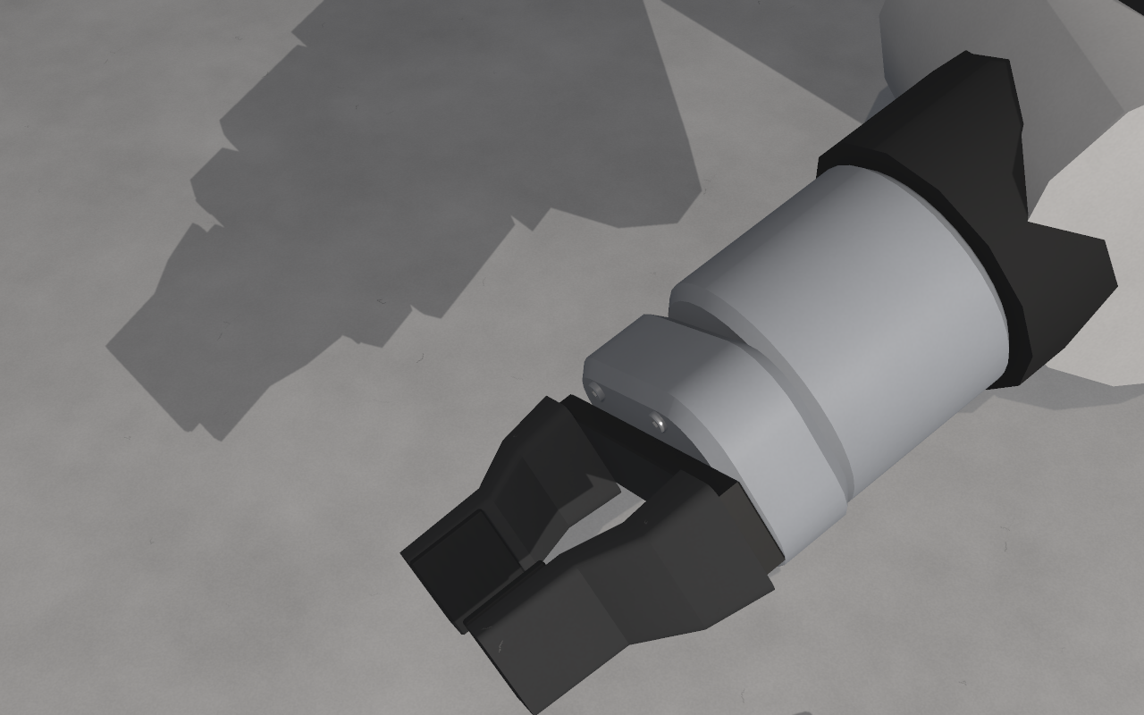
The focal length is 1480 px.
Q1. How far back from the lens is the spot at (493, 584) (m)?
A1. 0.351 m.

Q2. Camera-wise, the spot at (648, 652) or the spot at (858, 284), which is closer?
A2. The spot at (858, 284).

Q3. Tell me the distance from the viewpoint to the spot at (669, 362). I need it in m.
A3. 0.326 m.

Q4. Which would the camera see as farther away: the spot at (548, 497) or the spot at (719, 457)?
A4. The spot at (548, 497).

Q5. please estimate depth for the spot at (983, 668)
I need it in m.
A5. 0.442 m.

